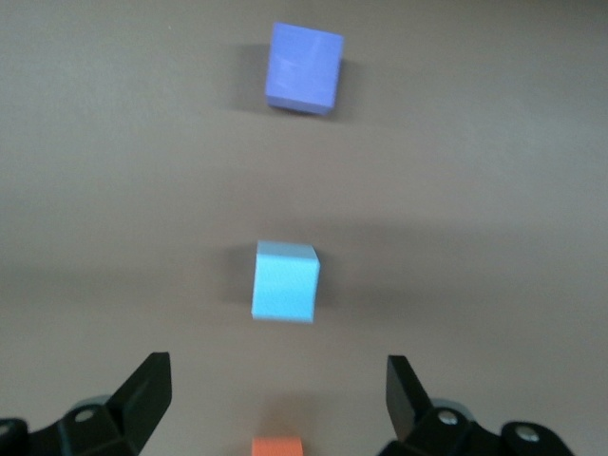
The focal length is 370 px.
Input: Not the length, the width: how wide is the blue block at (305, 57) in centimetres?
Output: About 6.0 centimeters
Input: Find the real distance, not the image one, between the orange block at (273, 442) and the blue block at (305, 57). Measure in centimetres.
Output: About 43.1 centimeters
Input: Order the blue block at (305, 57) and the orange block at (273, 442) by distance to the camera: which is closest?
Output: The blue block
